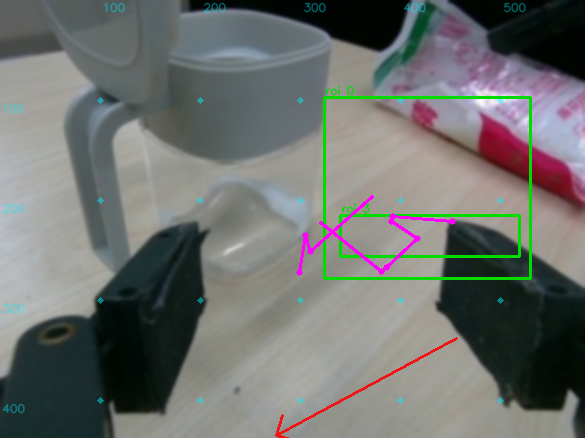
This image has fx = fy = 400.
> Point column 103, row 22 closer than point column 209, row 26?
Yes.
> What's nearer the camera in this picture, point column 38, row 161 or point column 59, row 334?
Point column 59, row 334.
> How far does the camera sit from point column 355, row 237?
226 mm.
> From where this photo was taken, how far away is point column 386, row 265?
210 mm.
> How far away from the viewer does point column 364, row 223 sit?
236 mm.
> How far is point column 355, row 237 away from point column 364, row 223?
15 mm.
